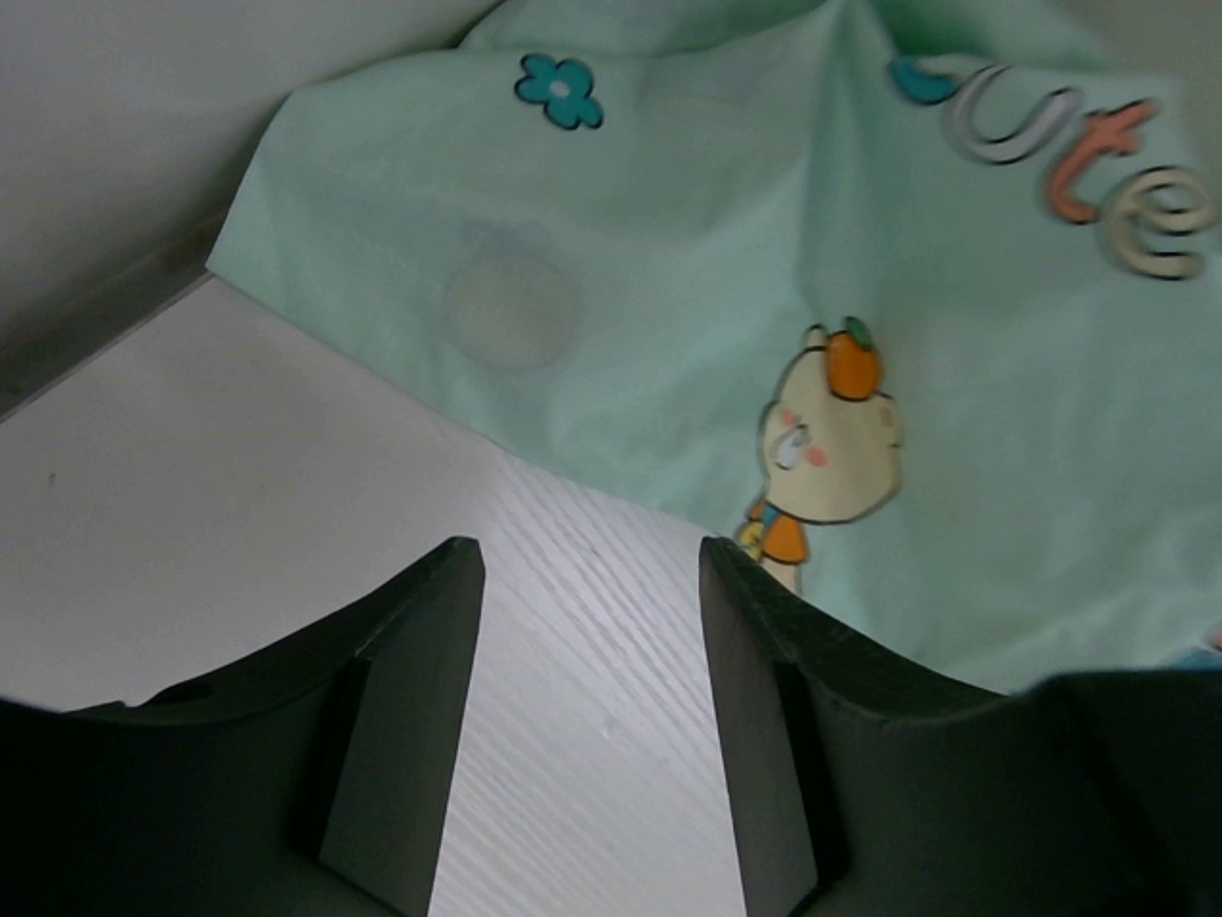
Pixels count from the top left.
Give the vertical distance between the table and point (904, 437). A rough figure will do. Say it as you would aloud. two centimetres
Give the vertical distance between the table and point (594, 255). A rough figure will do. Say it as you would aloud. zero centimetres
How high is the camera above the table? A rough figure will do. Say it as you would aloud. twenty-one centimetres
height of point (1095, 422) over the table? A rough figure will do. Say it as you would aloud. eight centimetres
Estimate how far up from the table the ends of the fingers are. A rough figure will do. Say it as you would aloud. seven centimetres
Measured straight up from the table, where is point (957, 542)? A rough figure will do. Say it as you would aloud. three centimetres
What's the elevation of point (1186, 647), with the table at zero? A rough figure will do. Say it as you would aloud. nine centimetres
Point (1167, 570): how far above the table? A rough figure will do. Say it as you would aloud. nine centimetres
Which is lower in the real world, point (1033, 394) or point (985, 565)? point (985, 565)
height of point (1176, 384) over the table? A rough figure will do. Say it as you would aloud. nine centimetres
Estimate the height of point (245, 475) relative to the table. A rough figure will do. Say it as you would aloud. zero centimetres
